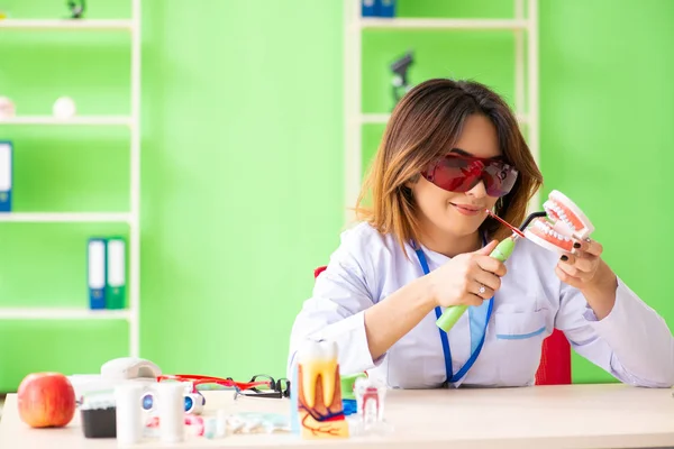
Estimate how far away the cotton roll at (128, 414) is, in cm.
131.1
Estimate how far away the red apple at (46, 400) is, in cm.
142.9
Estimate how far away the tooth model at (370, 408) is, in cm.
140.2
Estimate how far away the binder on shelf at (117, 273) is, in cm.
370.5
